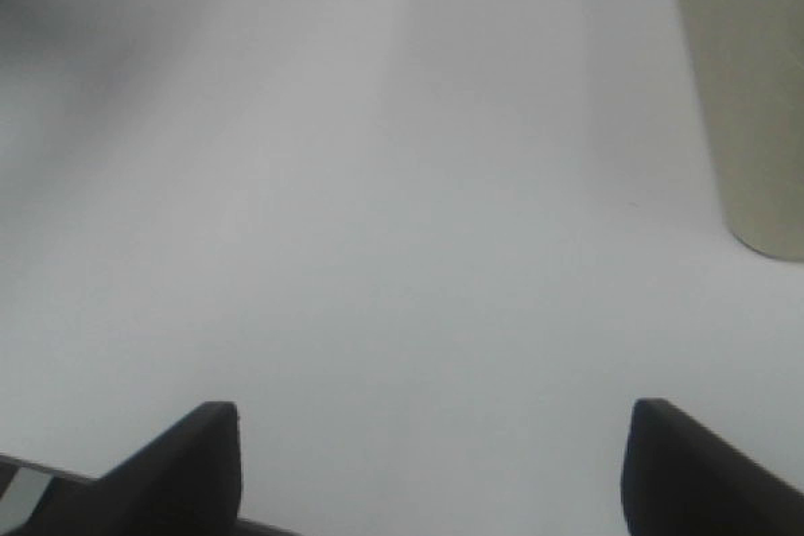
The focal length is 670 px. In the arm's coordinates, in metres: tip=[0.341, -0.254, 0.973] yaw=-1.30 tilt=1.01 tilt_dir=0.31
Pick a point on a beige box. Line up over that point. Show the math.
Beige box: pixel (775, 109)
Going straight down, the gripper lands: below the image
Offset right in the image ≈ 0.173 m
Offset up in the image ≈ 0.226 m
Image right, in the arm's axes = (cos(yaw), sin(yaw)) = (cos(-1.30), sin(-1.30)) = (0.267, -0.964)
Image up, in the arm's axes = (-sin(yaw), cos(yaw)) = (0.964, 0.267)
Move = offset right * image right + offset up * image up = 0.173 * (0.267, -0.964) + 0.226 * (0.964, 0.267) = (0.264, -0.106) m
Goal = tip + move = (0.341, -0.254) + (0.264, -0.106) = (0.605, -0.360) m
Length of the move = sqrt(0.264^2 + (-0.106)^2) = 0.284 m
Already lined up (within 0.02 m)? 0.284 >= 0.02, so no
